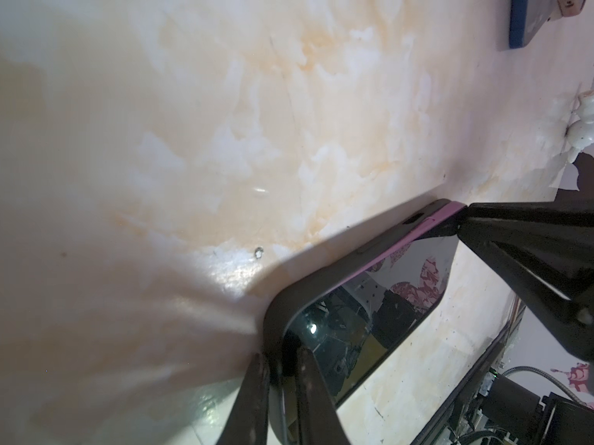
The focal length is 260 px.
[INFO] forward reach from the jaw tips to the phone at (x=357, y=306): 2 centimeters
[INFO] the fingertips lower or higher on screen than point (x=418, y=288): lower
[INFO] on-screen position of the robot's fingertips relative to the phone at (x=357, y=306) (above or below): below
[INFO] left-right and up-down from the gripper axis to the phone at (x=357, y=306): 3 centimeters to the right and 1 centimeter up
